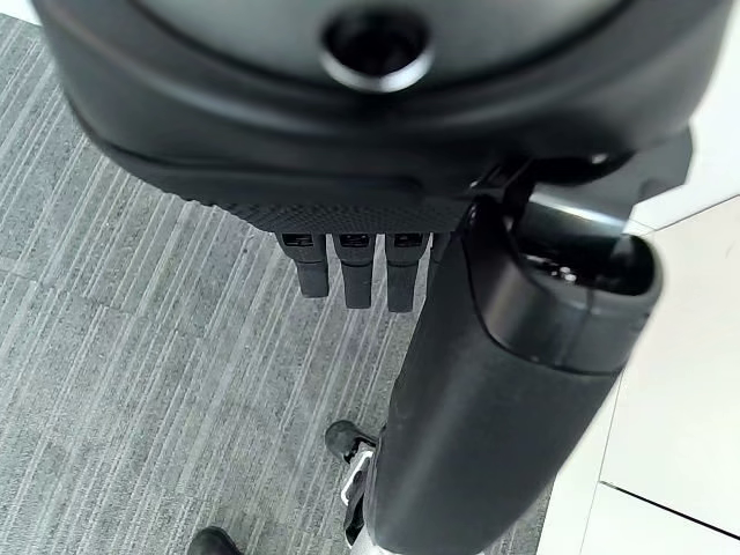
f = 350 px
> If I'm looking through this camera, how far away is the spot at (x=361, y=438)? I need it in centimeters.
55.2 cm
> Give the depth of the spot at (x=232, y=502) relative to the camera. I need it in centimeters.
55.4 cm
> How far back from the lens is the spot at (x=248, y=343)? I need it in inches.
22.9 in
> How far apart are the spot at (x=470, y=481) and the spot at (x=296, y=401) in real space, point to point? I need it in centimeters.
55.2 cm
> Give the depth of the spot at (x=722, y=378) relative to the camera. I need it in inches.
15.9 in
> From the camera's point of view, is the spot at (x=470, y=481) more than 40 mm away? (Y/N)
Y
